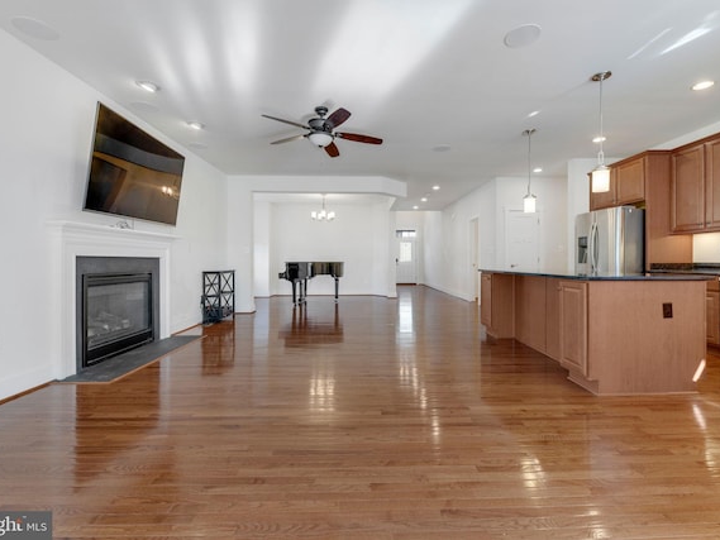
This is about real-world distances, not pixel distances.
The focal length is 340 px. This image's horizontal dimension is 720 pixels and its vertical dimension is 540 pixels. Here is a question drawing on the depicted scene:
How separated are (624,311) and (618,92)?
2.23 m

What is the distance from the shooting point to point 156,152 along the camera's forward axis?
3967 millimetres

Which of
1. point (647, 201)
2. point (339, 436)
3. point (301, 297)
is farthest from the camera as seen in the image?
point (301, 297)

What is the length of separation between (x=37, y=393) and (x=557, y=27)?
463cm

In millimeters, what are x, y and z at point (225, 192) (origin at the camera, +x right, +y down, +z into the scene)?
(-2566, -1481, 6689)

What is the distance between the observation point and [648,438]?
6.24 ft

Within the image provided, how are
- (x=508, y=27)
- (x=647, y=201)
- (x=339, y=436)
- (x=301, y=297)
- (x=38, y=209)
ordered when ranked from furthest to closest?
(x=301, y=297)
(x=647, y=201)
(x=38, y=209)
(x=508, y=27)
(x=339, y=436)

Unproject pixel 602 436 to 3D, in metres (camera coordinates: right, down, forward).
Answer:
(1.39, 0.95, 1.92)

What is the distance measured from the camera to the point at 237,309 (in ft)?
22.0

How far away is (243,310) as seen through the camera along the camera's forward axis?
6705 millimetres

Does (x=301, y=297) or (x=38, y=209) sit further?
(x=301, y=297)

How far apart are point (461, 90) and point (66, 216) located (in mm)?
3766

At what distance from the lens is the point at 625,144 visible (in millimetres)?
4797

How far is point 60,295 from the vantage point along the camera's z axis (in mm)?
2960

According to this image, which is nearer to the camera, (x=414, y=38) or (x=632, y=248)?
(x=414, y=38)

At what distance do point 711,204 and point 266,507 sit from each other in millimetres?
5234

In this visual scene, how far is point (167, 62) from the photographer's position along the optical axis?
9.41 feet

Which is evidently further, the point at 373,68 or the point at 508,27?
the point at 373,68

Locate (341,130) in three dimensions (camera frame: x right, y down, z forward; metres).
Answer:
(-0.23, -1.78, 4.40)

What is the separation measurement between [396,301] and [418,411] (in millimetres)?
6082

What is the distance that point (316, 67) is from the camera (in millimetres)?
2882

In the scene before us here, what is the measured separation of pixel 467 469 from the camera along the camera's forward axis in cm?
164

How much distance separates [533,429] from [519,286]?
257cm
